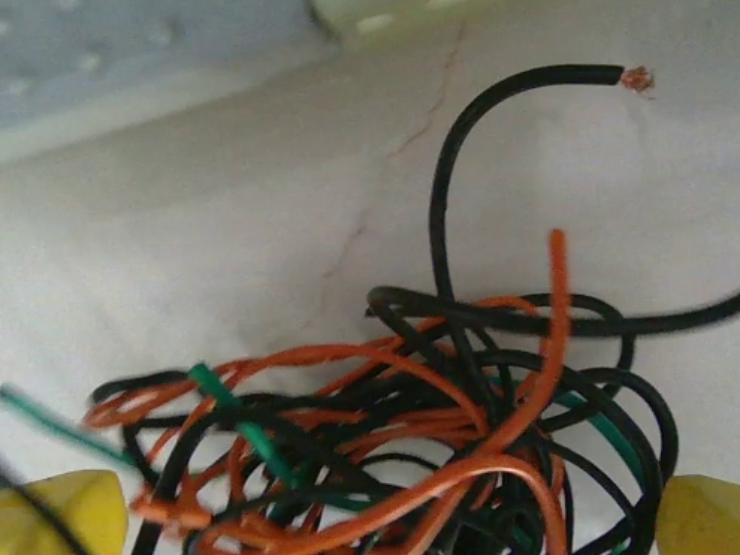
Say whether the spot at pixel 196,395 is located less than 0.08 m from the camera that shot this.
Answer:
No
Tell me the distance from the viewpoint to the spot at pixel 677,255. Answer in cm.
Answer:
11.9
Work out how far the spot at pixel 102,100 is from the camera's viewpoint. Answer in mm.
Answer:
109
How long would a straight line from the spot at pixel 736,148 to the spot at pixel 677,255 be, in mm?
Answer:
23
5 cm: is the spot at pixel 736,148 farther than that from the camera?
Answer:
Yes
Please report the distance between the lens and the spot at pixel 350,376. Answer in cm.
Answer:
13.1
